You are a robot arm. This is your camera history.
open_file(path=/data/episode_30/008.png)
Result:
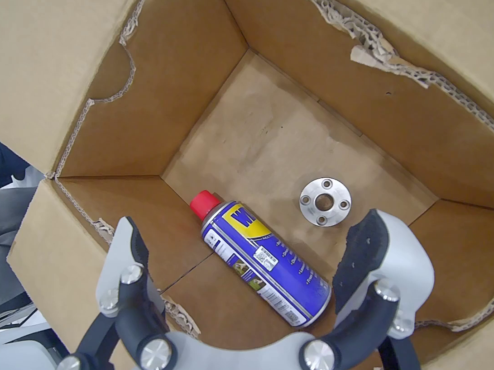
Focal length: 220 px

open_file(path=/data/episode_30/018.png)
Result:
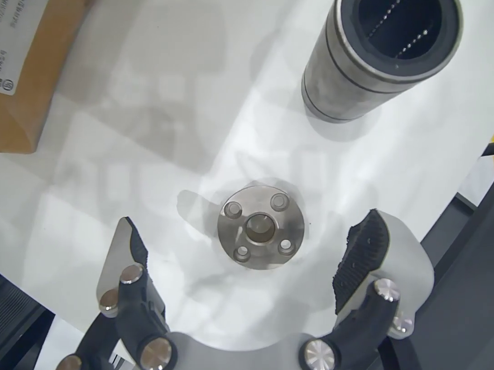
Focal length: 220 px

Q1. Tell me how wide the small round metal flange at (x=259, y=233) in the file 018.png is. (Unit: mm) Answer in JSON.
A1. {"answer_mm": 57}

